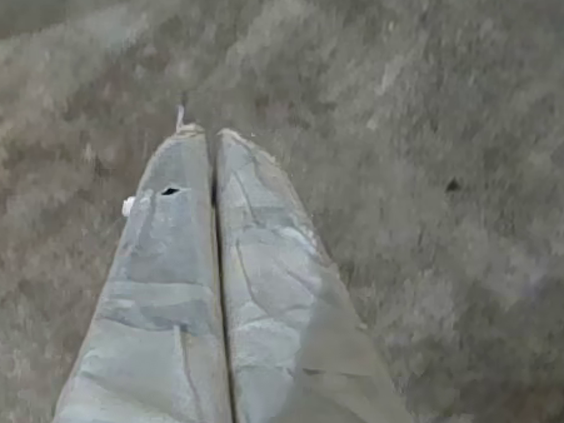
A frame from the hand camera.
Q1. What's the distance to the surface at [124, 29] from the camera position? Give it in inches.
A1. 30.4

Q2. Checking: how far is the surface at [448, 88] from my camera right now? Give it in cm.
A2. 81.3

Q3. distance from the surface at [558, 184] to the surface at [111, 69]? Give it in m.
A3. 0.427

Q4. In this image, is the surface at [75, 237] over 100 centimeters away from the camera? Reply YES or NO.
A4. NO.

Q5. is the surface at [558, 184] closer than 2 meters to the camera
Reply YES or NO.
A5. YES.

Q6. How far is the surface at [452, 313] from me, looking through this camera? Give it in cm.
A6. 74.2

